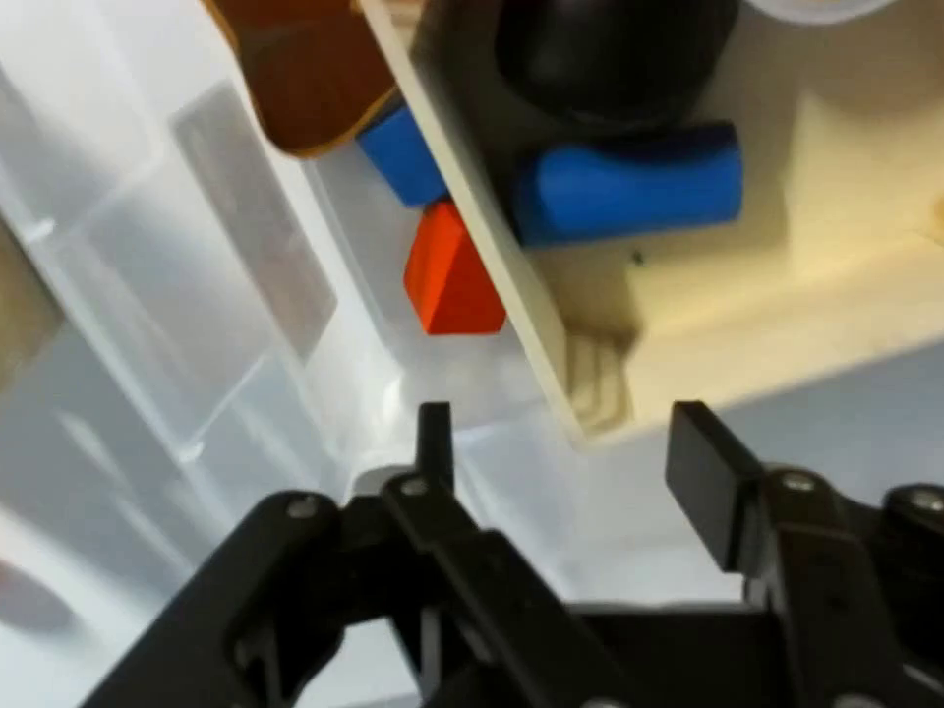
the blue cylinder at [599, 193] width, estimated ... 2.8 cm.
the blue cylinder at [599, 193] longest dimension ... 6.9 cm.
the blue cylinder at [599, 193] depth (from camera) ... 22.2 cm.
